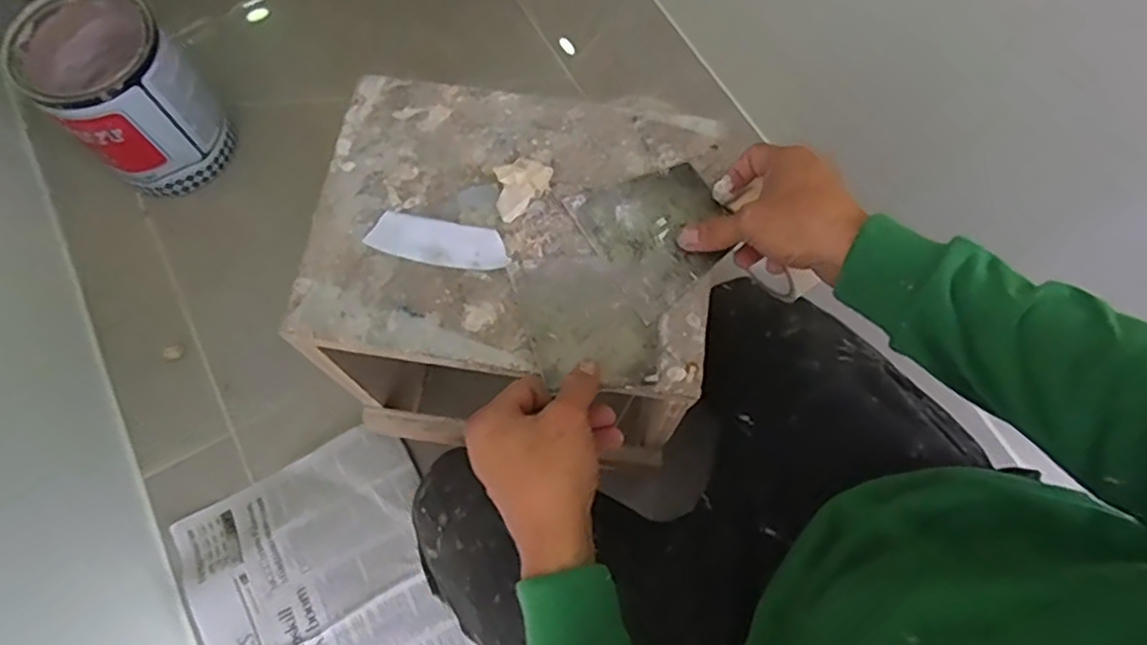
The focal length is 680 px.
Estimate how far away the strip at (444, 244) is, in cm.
48.8
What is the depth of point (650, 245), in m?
0.490
